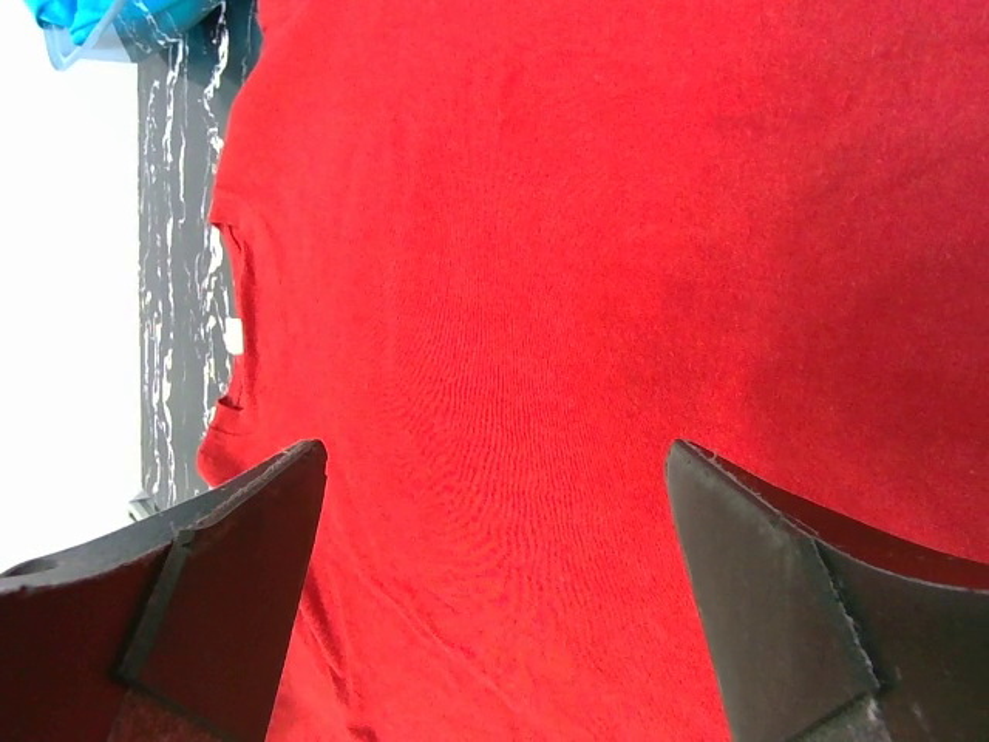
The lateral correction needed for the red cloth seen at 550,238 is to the right.
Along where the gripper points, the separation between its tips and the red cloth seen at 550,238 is 11 cm.
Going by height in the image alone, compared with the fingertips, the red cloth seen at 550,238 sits higher.
